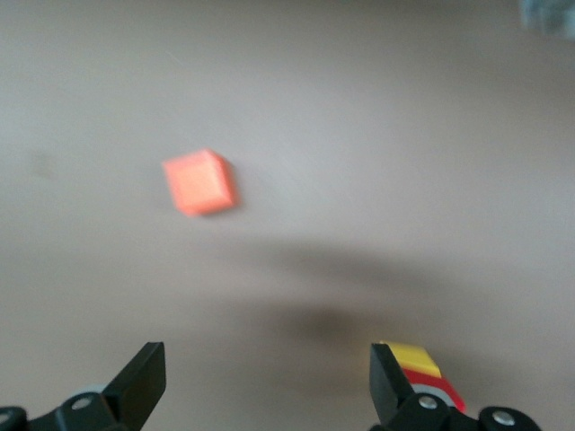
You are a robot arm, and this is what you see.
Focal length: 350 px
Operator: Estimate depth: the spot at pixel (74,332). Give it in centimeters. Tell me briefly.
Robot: 40.2 cm.
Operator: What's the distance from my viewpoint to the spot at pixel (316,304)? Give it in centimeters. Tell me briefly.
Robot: Close to 38.5 cm.
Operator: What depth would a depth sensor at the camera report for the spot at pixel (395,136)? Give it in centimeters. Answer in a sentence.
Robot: Its depth is about 36.8 cm.
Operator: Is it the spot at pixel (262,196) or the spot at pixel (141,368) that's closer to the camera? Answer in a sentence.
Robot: It looks like the spot at pixel (141,368) is nearer.
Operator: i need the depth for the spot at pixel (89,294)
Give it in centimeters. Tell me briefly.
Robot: Roughly 39.8 cm from the viewpoint.
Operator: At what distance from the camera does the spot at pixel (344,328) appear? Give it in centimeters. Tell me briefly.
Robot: 38.5 cm.
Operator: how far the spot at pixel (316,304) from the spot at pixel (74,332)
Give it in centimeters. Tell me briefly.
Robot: About 28.4 cm apart.
